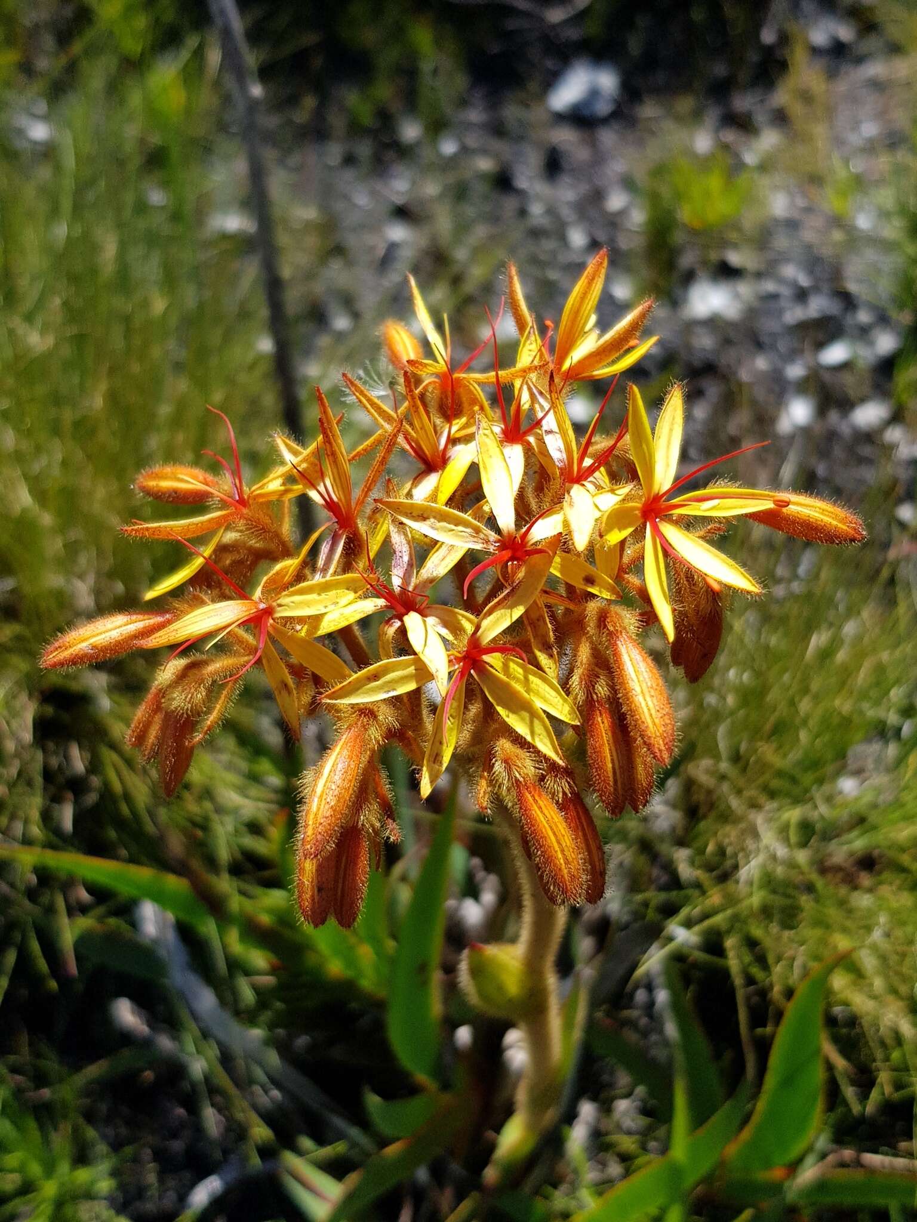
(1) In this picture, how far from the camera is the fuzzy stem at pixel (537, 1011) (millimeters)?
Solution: 222 millimeters.
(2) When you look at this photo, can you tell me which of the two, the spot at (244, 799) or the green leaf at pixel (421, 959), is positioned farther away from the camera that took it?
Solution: The spot at (244, 799).
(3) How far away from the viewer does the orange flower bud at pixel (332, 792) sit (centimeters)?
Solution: 17.5 centimeters.
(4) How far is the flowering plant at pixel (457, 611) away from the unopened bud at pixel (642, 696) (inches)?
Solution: 1.1 inches.
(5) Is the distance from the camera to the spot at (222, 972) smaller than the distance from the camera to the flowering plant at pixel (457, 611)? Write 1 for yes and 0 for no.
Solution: 0
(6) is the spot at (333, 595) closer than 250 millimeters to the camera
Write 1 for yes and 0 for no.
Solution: 1
